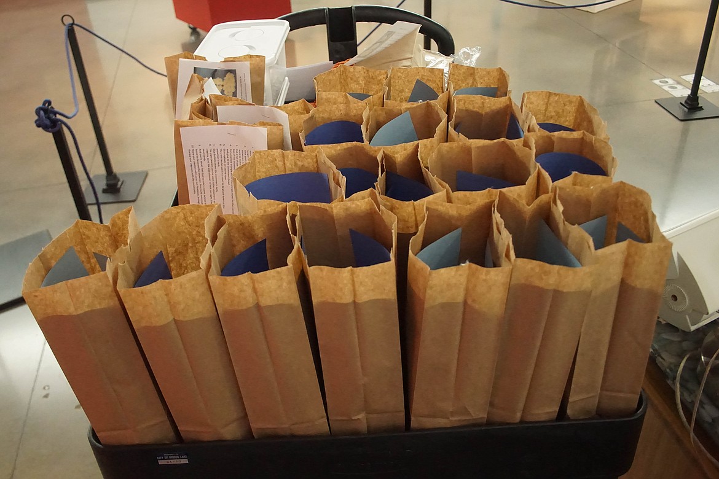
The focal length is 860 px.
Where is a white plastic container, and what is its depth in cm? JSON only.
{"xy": [251, 45], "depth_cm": 195.5}
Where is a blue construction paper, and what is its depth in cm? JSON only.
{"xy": [292, 187], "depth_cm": 125.0}
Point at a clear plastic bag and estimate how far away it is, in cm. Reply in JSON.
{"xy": [457, 58], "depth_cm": 184.3}
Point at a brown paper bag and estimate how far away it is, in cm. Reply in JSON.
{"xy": [98, 338], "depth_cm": 107.7}
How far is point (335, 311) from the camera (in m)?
1.070
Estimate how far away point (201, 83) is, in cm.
149.3
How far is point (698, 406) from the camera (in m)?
1.261
